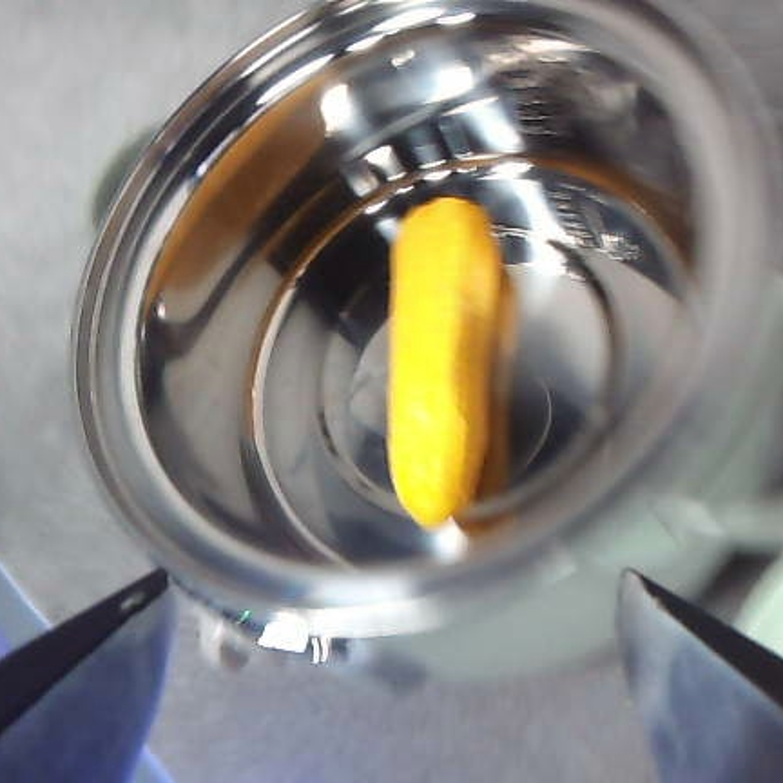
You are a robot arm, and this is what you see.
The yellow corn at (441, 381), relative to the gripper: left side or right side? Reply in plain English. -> With the gripper as reference, the yellow corn at (441, 381) sits to the right.
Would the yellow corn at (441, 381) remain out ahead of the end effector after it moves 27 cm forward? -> nope
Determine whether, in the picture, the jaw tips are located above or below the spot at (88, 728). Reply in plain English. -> The jaw tips appear above the spot at (88, 728) in the picture.
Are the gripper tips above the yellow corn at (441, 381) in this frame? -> Nope.
